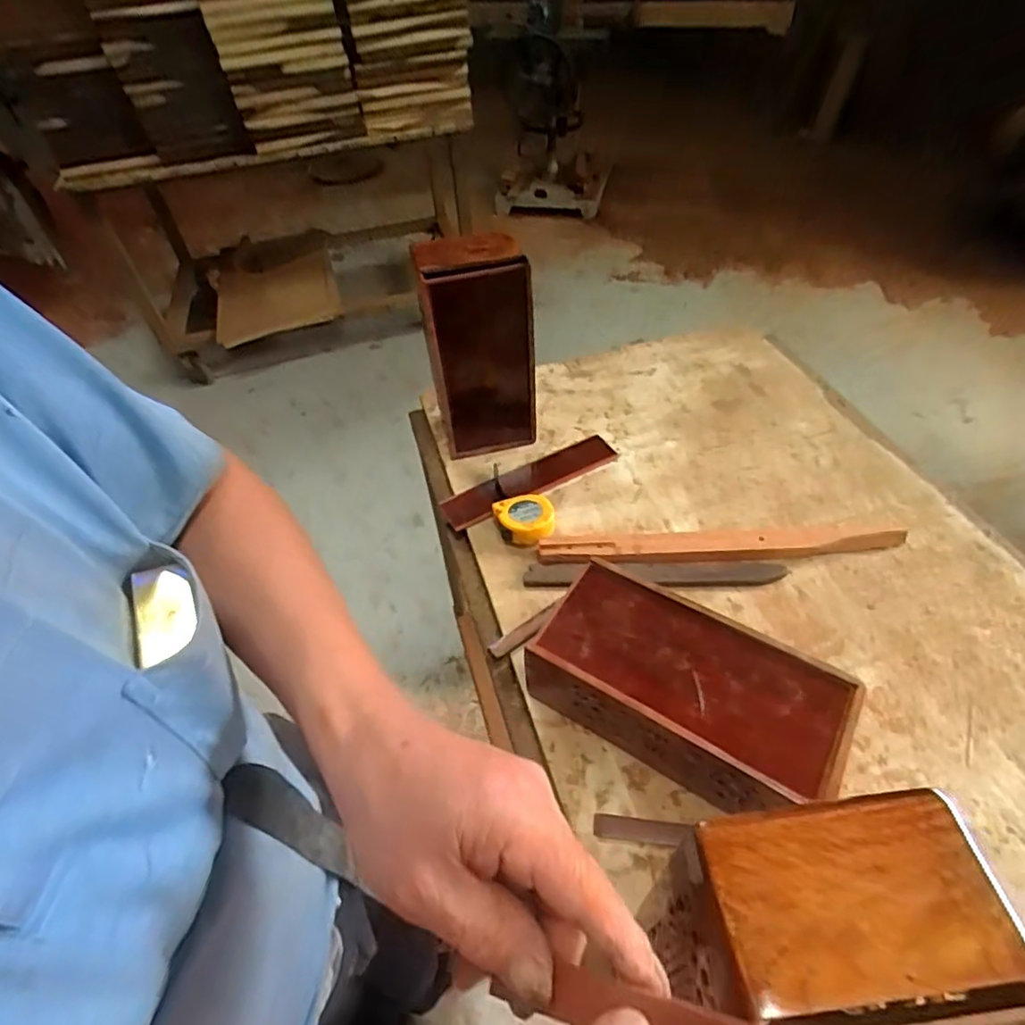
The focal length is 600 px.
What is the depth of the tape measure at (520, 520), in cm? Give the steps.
Opposite edges: (494, 517), (555, 517)
Real size ≈ 7.6 cm
Size in pixels = 555 - 494 = 61 px
Depth = focal length * real size / size in pixels = 600 * 7.6 / 61 = 74.8 cm
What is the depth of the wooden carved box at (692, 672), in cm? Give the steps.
Opposite edges: (527, 642), (838, 792)
Real size ≈ 31.5 cm
Size in pixels = sqrt((838 - 527)^2 + (792 - 642)^2) = 345 px
Depth = focal length * real size / size in pixels = 600 * 31.5 / 345 = 54.8 cm
